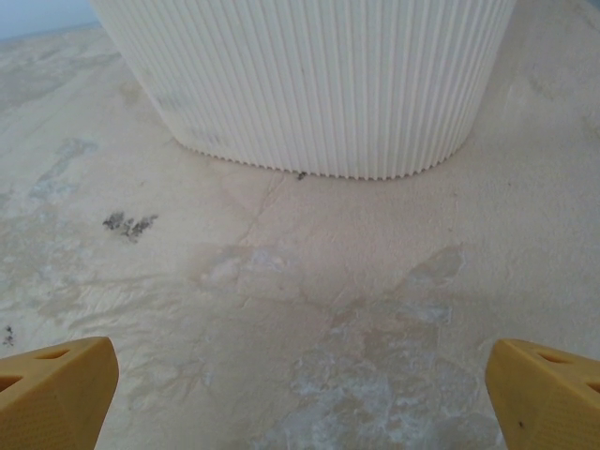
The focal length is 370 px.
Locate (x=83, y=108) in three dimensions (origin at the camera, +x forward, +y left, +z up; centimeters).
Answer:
(28.4, 16.6, 8.9)

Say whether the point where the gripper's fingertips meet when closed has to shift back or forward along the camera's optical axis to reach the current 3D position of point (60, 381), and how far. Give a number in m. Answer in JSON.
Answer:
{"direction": "back", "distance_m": 0.019}

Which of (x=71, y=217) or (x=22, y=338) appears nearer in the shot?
(x=22, y=338)

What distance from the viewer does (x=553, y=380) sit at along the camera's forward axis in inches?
2.79

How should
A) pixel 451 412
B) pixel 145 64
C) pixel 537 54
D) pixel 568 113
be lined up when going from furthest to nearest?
pixel 537 54 → pixel 568 113 → pixel 145 64 → pixel 451 412

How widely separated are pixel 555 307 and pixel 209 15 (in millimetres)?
175

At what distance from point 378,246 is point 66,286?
0.511ft

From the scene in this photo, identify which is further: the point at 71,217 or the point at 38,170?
the point at 38,170

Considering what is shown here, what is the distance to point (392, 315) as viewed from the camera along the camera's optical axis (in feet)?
0.496

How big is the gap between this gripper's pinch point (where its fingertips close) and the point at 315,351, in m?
0.056

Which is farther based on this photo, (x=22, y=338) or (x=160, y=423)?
(x=22, y=338)

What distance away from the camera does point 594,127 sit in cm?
19.5

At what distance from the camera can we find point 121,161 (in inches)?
9.33

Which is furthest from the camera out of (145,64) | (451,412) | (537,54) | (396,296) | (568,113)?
(537,54)

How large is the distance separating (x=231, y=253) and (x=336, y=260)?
5.2 centimetres

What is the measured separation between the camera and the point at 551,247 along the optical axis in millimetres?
158

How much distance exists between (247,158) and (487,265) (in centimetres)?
13.5

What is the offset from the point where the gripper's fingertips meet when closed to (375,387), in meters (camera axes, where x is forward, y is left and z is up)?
(0.042, -0.028, -0.027)

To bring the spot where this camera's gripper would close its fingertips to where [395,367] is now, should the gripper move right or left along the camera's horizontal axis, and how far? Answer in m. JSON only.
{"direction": "right", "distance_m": 0.036}

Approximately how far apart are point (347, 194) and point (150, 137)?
0.469 feet

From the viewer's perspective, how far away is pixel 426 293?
155mm

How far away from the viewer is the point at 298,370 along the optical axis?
14.4 centimetres

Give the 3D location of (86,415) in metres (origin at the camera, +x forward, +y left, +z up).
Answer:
(0.084, 0.048, -0.044)

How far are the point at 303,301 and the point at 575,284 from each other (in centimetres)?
11.1

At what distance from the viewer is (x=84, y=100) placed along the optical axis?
290mm

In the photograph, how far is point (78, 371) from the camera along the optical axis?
0.265 feet

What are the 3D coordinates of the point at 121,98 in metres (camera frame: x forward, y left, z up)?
(0.283, 0.136, 0.096)
